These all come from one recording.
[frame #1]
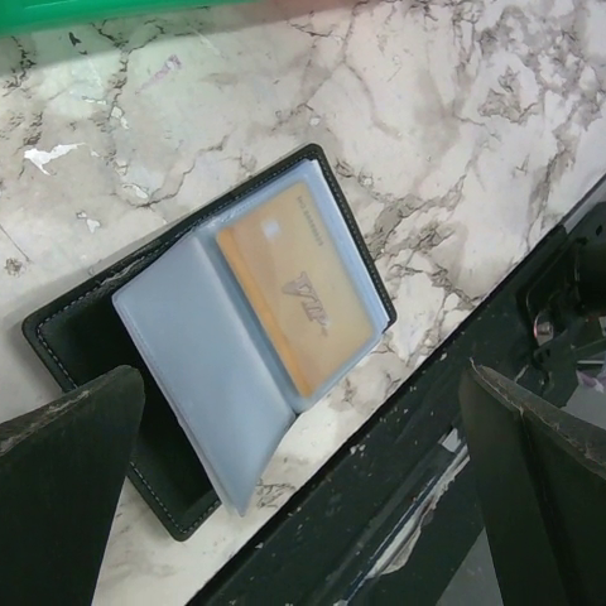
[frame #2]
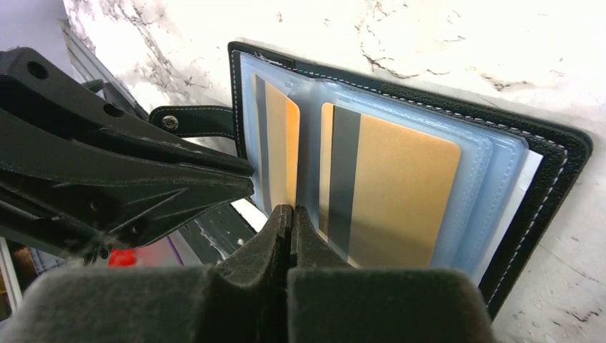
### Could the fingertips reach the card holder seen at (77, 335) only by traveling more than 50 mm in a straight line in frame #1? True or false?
true

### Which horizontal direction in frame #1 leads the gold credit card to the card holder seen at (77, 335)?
left

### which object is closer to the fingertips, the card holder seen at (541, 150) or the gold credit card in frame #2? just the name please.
the gold credit card

